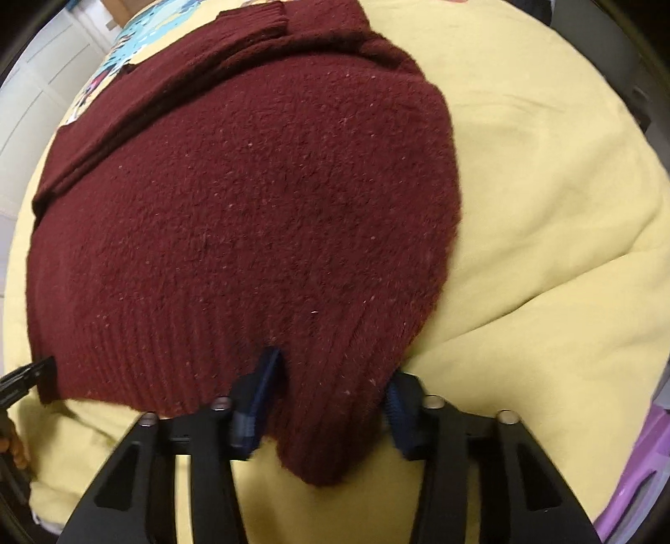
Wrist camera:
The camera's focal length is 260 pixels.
Operator: Distance of the yellow blanket located at (543, 210) from the lens? In centimeters, please. Answer in JSON.
Robot: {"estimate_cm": 10}
Operator: When you look at this photo, can you tell me which of the two, the surface at (386, 395) or the surface at (204, 253), is positioned farther away from the camera that took it? Answer in JSON.
Robot: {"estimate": "surface at (204, 253)"}
Operator: Compare the depth of the surface at (377, 390) and the surface at (432, 483); which is closer to the camera? Answer in JSON.
Robot: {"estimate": "surface at (432, 483)"}
Operator: Quick one: depth of the surface at (539, 280)? In centimeters, please. Answer in JSON.
Robot: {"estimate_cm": 10}
Operator: Please report the distance between the lens and the surface at (434, 266). In centimeters, please. Answer in JSON.
Robot: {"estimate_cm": 10}
Operator: is the surface at (380, 153) closer than 7cm to the camera
Answer in JSON.
Robot: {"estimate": false}
Operator: Measure how far the yellow blanket located at (543, 210) and the surface at (386, 395) are from each other. In centimeters, please. Answer in JSON.
Robot: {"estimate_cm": 12}
